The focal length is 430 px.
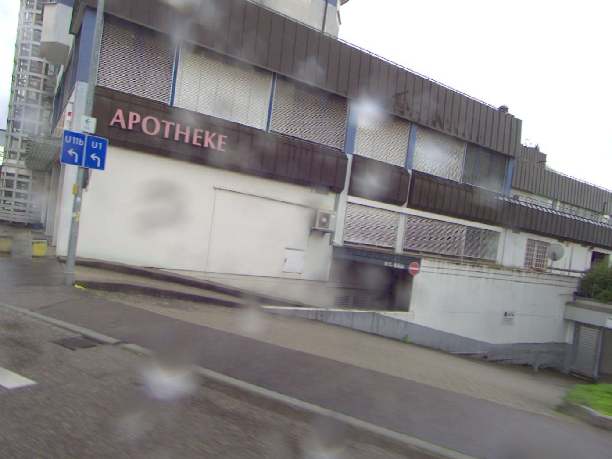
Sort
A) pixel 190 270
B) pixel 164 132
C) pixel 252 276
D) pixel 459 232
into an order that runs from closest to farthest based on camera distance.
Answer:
pixel 164 132 → pixel 190 270 → pixel 252 276 → pixel 459 232

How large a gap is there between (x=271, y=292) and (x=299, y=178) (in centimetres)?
425

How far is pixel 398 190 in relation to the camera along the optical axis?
19260mm

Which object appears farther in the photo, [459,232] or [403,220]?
[459,232]

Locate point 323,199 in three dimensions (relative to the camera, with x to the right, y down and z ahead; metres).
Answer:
(0.69, -1.12, 17.43)

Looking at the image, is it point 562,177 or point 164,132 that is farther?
point 562,177

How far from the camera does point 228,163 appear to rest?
14.6 m

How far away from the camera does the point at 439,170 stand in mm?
21218

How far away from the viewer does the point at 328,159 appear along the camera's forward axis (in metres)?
17.0

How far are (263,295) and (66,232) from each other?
7.05 meters

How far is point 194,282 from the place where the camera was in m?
13.7

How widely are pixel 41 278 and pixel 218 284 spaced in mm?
7238

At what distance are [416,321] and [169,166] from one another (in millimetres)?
9256

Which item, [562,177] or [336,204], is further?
[562,177]

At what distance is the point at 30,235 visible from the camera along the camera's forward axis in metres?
17.9

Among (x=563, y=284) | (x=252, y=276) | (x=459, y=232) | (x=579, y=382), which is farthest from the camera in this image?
(x=459, y=232)

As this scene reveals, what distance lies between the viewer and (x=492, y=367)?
1451 cm

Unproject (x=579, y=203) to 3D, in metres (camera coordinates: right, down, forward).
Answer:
(22.60, -2.06, 38.33)

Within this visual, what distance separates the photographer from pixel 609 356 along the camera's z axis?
20907 mm

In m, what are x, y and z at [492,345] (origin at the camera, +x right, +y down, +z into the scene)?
(6.77, 4.09, 16.39)

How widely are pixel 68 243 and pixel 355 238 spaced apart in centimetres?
1084

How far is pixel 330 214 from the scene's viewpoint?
16916 mm

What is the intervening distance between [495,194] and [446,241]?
13.8ft
